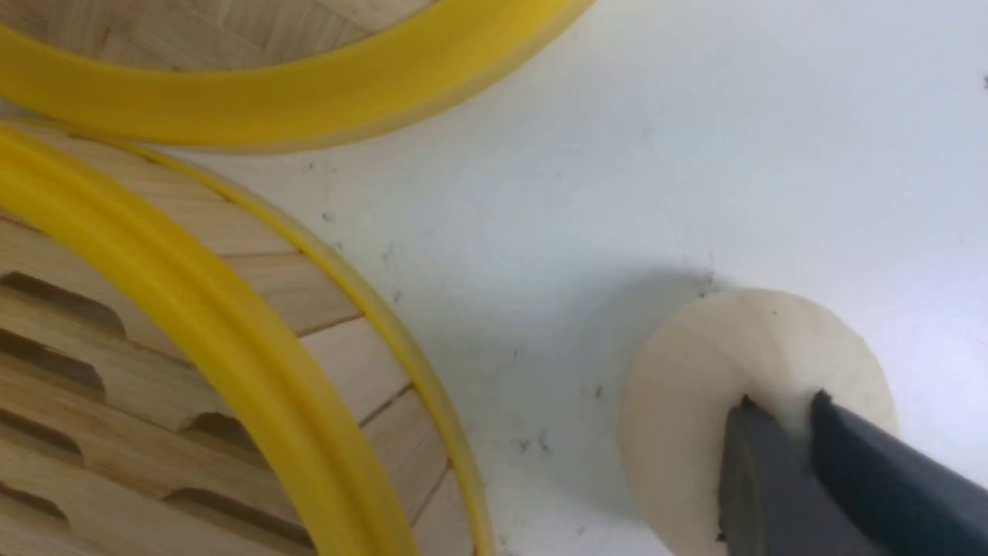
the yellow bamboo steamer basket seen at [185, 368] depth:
134 mm
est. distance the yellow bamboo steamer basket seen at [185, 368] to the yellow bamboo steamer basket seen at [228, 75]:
58 mm
